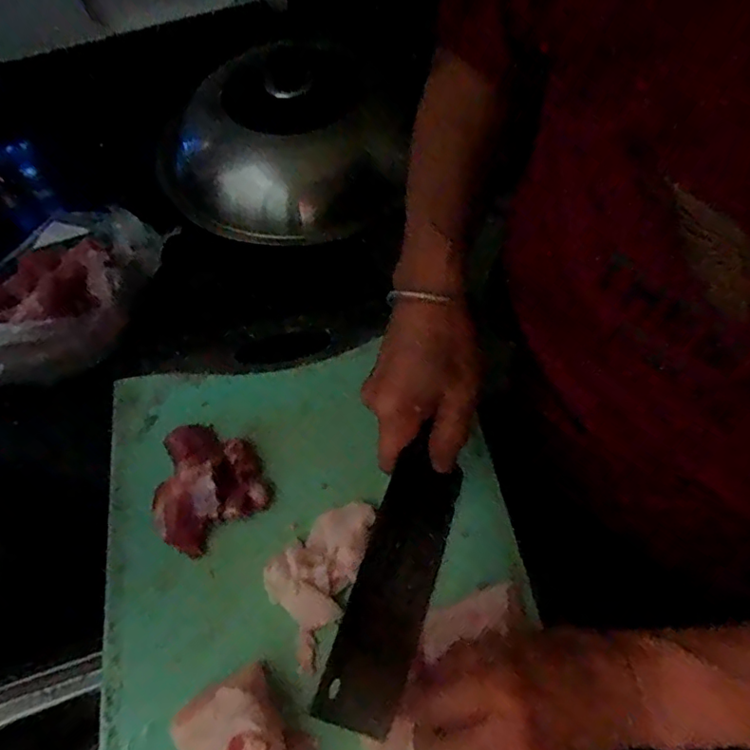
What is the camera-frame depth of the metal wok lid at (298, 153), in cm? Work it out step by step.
Opposite edges: (159, 146), (409, 144)
Real span across the view ≈ 27.4 cm
Apparent span = √((409 - 159)² + (146 - 144)²) = 250 px
Focal length ≈ 560 px
Depth = focal length · real span / apparent span = 560 · 27.4 / 250 = 61.4 cm
